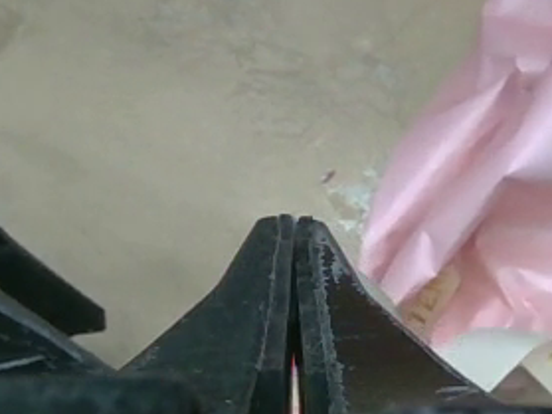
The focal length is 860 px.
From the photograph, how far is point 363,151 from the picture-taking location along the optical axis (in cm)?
50.9

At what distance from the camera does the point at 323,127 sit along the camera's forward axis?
1.718ft

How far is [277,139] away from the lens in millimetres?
535

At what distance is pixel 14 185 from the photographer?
2.024 ft

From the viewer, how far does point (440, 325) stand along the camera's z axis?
1.282 feet

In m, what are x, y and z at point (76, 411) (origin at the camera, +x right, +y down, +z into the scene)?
(-0.008, 0.008, 0.034)

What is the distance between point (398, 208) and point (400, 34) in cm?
15.5

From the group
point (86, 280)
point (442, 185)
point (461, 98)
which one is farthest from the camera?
point (86, 280)

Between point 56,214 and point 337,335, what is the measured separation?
0.526m

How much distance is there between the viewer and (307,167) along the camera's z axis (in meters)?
0.521

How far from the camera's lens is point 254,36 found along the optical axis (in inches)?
22.14

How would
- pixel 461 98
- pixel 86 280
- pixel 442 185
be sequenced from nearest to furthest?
pixel 442 185, pixel 461 98, pixel 86 280

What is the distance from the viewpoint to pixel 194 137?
56.2 centimetres

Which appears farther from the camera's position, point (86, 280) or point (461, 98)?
point (86, 280)

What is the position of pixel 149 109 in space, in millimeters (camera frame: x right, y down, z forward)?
(-86, -67, 583)

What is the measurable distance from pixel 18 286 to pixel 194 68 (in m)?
0.195

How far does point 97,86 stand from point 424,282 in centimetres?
32.4

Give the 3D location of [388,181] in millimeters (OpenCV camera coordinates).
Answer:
(55, -13, 419)

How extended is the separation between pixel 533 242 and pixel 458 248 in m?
0.033

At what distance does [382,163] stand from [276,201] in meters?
0.070

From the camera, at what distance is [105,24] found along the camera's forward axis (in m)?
0.620

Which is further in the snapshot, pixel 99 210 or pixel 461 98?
pixel 99 210
